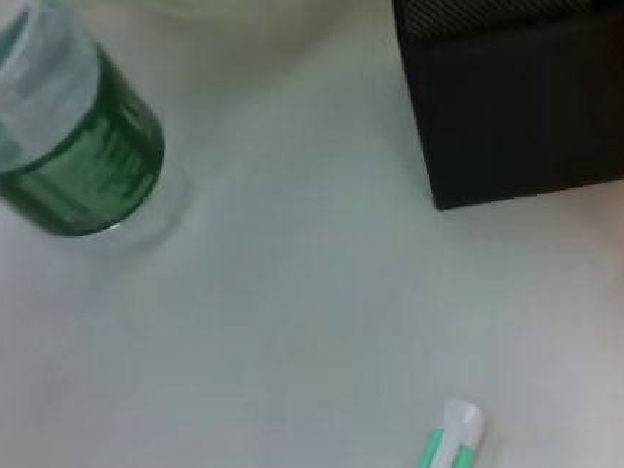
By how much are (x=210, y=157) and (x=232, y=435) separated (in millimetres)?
109

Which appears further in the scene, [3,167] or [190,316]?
[190,316]

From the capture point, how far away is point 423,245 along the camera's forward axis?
31.3 centimetres

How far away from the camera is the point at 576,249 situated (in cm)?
30.0

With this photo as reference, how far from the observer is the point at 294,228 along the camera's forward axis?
0.33m

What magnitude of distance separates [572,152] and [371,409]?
0.355ft

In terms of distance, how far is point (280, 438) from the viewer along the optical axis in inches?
11.79

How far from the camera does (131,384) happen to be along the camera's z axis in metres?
0.32

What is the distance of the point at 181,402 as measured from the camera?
31.2 centimetres

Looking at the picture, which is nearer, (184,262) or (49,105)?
(49,105)

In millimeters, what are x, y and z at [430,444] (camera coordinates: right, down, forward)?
(38, 68, 284)

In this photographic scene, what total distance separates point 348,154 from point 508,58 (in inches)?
4.59

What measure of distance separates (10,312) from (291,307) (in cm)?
10.8

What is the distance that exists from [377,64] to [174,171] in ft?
0.30

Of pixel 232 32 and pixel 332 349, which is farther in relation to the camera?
pixel 232 32

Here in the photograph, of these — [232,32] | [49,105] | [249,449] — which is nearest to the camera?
[49,105]

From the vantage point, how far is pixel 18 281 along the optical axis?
0.34 metres

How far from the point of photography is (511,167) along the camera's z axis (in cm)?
28.6

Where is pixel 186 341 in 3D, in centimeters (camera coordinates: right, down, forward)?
(-4.5, 3.9, 32.0)

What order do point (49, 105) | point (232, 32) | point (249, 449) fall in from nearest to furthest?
point (49, 105), point (249, 449), point (232, 32)

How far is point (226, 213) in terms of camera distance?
0.34 m

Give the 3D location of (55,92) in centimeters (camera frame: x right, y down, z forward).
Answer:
(-7.3, -4.1, 25.5)

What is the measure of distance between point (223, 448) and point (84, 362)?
63mm
